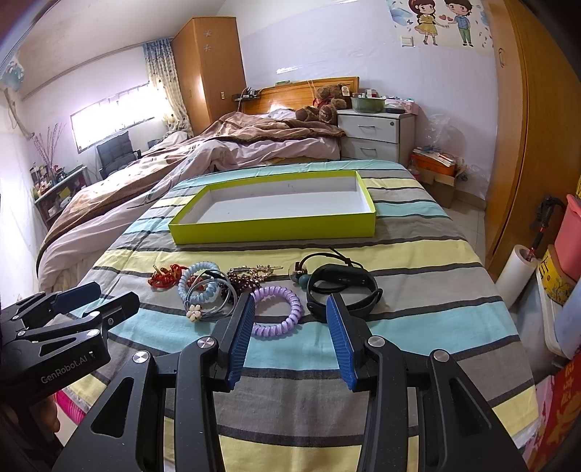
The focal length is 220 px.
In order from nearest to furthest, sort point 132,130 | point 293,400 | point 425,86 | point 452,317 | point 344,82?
point 293,400, point 452,317, point 425,86, point 344,82, point 132,130

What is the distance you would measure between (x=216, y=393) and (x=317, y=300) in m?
0.119

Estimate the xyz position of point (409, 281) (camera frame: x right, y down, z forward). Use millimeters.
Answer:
(120, 37, 196)

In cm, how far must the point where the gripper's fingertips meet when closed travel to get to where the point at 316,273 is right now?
7.7

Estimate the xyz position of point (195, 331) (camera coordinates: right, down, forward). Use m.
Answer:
(-0.086, 0.081, 0.182)

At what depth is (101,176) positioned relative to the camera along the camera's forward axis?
1.775 meters

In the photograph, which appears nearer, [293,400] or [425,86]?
[293,400]

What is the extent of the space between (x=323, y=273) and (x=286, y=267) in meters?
0.047

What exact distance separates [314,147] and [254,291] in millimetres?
1093

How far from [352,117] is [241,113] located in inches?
55.78

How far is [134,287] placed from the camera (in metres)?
0.237

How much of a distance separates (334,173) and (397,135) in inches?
37.43

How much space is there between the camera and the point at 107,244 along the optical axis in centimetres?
55.9

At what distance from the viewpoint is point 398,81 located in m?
1.137

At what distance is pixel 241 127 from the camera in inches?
68.61

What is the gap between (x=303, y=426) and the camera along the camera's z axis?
108 mm

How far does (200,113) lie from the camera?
7.034 feet

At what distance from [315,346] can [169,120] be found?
10.262 feet

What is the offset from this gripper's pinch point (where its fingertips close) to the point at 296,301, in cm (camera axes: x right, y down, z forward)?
(0.5, 1.4, 6.2)

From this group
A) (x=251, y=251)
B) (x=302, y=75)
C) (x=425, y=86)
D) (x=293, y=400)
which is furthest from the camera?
(x=302, y=75)

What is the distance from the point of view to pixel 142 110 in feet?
6.711

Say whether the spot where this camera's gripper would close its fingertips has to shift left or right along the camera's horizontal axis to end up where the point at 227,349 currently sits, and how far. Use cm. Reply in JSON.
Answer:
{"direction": "left", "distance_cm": 2.4}

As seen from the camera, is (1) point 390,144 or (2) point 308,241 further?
(1) point 390,144

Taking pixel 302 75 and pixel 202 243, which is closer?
pixel 202 243

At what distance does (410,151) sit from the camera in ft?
4.006

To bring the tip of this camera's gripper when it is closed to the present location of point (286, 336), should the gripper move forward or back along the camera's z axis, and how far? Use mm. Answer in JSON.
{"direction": "forward", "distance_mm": 41}

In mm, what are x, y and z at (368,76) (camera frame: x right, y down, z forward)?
(610, -1275, 1273)
